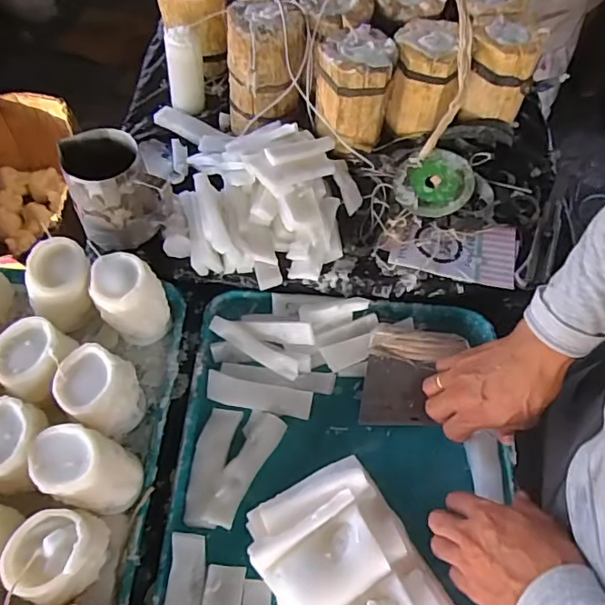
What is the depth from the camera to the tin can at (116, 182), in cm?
59.2
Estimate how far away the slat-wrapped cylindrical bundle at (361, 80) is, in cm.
64.4
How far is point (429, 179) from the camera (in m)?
0.627
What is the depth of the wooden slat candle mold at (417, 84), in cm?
66.1
